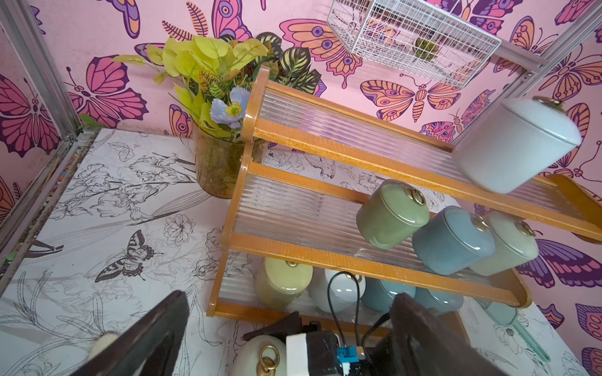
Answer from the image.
In this image, the white canister @ <523, 135> sits on the gripper's right.
Along the tool axis, the white canister @ <523, 135> sits beyond the tool tip by 14.0 cm.
From the fingertips, the distance to the green canister @ <393, 213> comes to 22.7 cm.
Right now, the yellow-green canister @ <283, 278> is 22.4 cm from the gripper tips.
